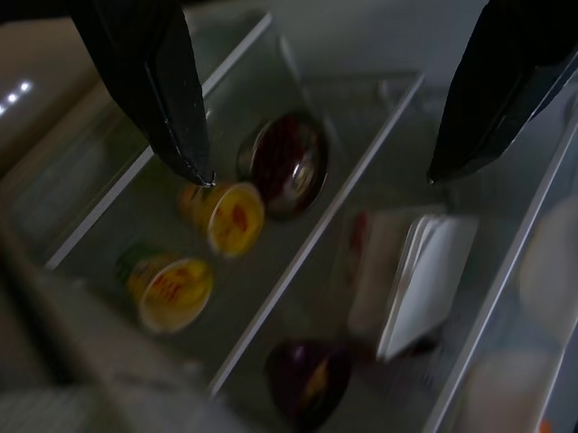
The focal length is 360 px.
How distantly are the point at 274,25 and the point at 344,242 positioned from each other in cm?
35.5

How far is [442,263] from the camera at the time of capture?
0.38 metres

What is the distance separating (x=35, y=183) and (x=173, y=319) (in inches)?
14.52

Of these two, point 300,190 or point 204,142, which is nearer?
point 204,142

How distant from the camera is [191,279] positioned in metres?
0.47

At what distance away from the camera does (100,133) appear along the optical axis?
61.5 centimetres

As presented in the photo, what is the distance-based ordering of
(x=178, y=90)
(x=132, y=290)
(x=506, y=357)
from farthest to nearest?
(x=132, y=290)
(x=506, y=357)
(x=178, y=90)

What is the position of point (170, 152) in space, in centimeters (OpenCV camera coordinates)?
(-2.9, -1.8, 8.7)

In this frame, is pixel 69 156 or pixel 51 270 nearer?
pixel 51 270

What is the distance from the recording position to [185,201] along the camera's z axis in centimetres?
49.8

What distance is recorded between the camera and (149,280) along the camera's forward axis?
0.43m

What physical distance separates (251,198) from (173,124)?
41.9 centimetres

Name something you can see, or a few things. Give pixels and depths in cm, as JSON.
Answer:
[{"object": "yellow cup", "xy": [169, 285], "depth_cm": 45.7}]

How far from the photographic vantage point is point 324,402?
0.40 m

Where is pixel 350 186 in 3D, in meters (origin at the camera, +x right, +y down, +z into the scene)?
(0.071, -0.044, 0.421)

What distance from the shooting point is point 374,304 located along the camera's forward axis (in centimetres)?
37.5

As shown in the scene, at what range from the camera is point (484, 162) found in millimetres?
92

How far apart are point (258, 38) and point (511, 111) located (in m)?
0.55
